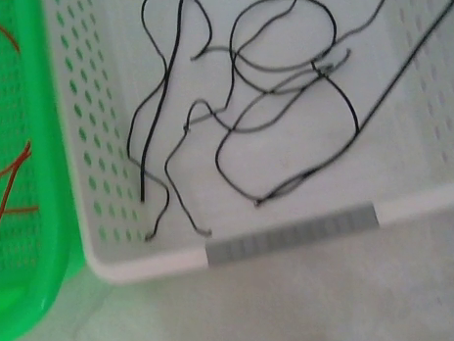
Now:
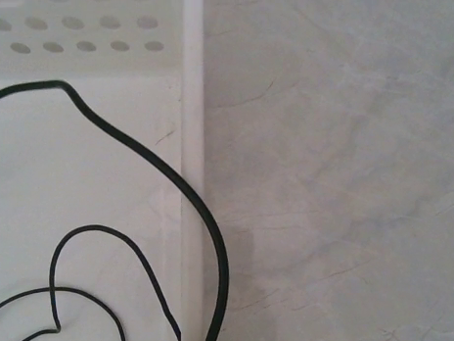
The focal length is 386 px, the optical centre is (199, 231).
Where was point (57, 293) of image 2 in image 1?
out of view
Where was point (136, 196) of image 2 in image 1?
out of view
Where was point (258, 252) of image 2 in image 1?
out of view
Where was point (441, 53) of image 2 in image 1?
out of view
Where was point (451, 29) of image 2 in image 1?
out of view
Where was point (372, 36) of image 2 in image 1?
out of view
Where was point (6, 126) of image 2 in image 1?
out of view
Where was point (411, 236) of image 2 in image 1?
out of view
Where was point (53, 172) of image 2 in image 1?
out of view
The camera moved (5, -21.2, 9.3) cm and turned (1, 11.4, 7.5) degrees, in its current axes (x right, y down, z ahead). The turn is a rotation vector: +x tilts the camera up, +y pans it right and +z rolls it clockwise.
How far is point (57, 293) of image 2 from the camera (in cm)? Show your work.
In image 1: out of view, so can't triangulate
Depth by eye ≈ 18.1 cm
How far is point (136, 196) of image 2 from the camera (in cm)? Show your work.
In image 1: out of view, so can't triangulate
Depth by eye ≈ 18.1 cm
